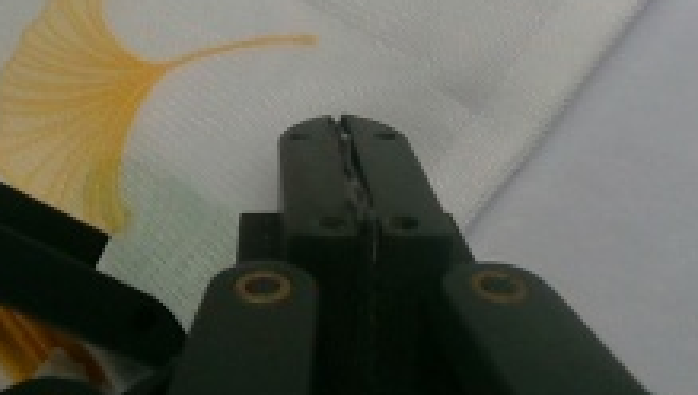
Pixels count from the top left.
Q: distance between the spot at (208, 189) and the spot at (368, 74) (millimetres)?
about 33 mm
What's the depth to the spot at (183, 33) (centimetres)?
about 12.6 cm
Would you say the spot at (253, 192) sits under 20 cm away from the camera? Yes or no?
yes
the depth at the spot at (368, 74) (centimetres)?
about 11.8 cm
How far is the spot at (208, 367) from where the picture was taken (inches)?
about 2.0 in
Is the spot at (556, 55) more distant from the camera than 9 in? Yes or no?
no
